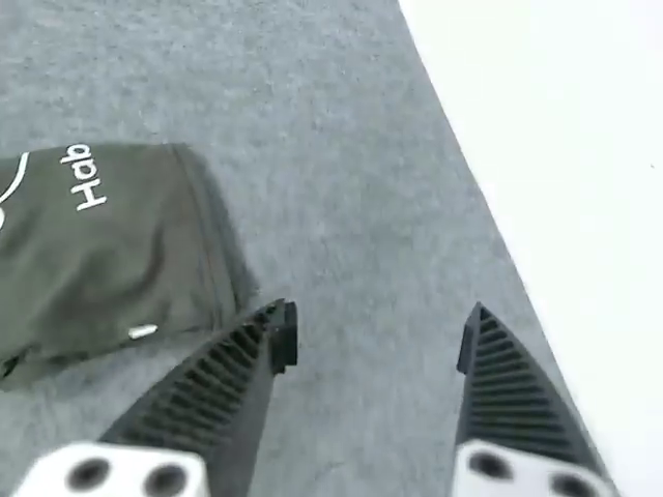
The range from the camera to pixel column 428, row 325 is 405 millimetres.
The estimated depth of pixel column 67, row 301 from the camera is 301 millimetres.
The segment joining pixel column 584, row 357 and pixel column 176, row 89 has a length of 427 millimetres.
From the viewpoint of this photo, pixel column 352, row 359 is 374 millimetres away.
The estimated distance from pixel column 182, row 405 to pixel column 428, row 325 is 338 millimetres.
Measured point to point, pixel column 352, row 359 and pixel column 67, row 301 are 207 millimetres apart.
